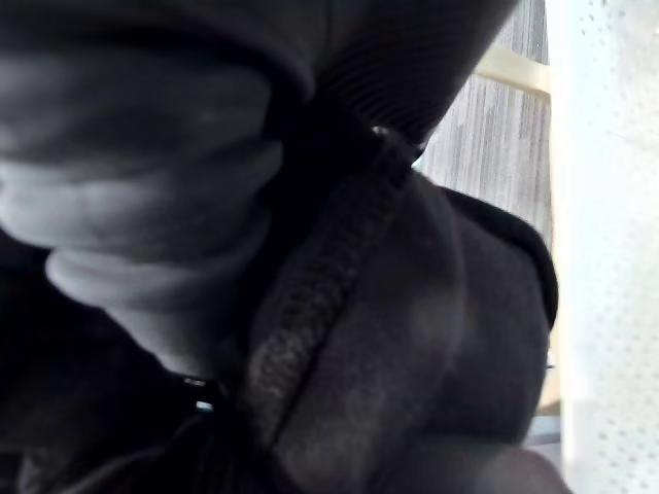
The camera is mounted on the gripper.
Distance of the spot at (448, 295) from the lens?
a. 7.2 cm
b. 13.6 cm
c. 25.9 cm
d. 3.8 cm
a.
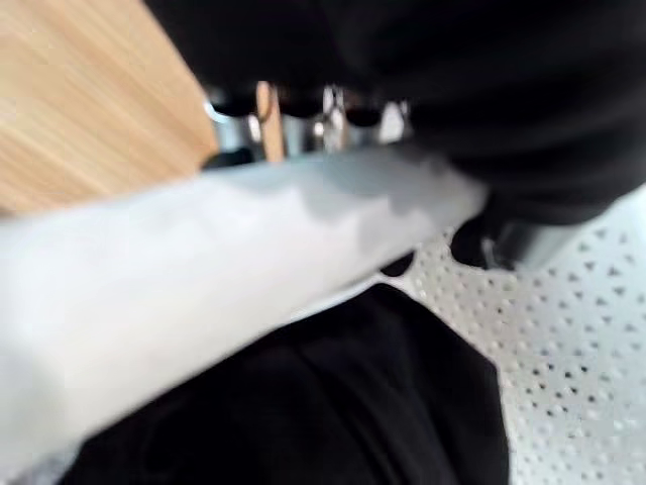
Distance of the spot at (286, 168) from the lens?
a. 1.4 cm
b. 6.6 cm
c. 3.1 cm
b.
